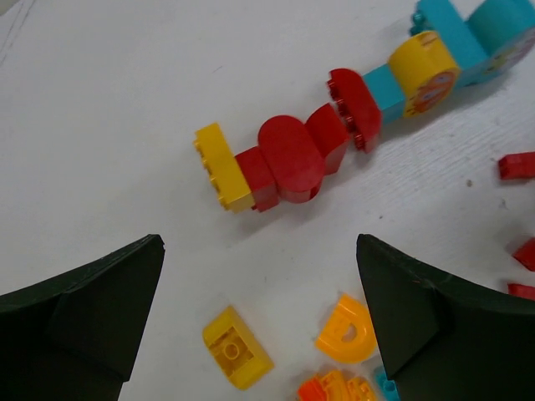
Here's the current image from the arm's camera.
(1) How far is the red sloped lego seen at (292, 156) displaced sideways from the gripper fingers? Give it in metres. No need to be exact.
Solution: 0.02 metres right
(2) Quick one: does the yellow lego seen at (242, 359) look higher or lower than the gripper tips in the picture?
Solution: lower
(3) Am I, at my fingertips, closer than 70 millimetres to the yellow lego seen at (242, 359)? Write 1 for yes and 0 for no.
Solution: 0
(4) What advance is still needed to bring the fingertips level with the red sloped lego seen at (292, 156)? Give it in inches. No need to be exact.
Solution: 4 inches
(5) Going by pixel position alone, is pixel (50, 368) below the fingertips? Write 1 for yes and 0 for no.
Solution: 1
